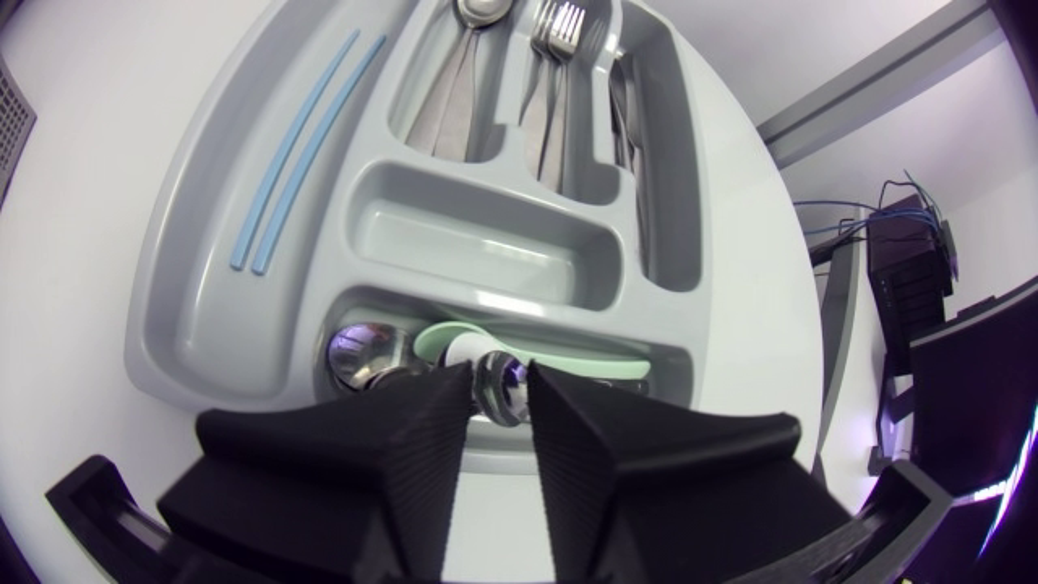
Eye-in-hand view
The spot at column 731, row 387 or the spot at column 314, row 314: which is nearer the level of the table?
The spot at column 731, row 387.
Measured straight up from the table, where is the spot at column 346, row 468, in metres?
About 0.13 m.
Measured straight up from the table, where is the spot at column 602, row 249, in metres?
About 0.03 m.
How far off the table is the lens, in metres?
About 0.18 m.
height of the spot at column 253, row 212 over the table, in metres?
About 0.00 m.
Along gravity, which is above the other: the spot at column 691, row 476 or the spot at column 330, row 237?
The spot at column 691, row 476.
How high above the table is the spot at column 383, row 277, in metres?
About 0.04 m.
